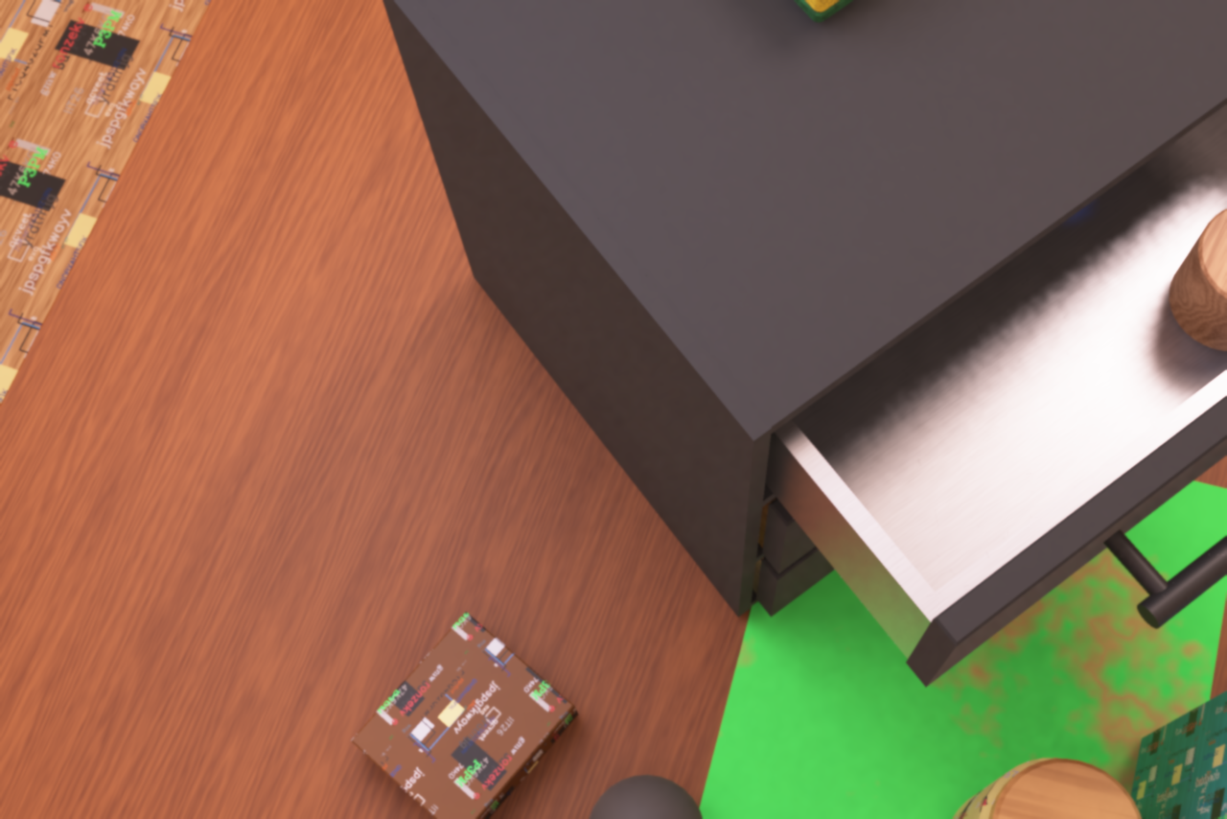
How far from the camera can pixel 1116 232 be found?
66.0 centimetres

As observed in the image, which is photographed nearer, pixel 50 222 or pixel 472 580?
pixel 472 580

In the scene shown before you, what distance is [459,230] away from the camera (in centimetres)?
82.3

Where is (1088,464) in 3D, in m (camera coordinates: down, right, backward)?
(0.022, 0.189, -0.626)

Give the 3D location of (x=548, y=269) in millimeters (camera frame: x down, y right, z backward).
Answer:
(-60, -28, -677)

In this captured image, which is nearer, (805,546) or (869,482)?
(869,482)

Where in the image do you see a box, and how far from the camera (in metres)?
[466,725], 0.768 metres

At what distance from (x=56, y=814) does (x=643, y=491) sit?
1.116 ft

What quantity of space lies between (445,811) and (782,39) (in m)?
0.396

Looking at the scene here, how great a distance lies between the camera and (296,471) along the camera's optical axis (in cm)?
85.0

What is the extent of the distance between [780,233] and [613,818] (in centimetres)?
30.2

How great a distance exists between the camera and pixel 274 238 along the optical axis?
90.0 cm

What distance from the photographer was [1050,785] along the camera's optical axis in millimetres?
647

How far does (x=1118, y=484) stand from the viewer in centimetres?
54.2

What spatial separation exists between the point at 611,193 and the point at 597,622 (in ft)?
0.984

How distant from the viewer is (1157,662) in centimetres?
78.8

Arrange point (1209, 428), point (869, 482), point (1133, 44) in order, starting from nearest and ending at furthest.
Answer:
1. point (1209, 428)
2. point (1133, 44)
3. point (869, 482)

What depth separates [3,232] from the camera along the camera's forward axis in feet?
6.499
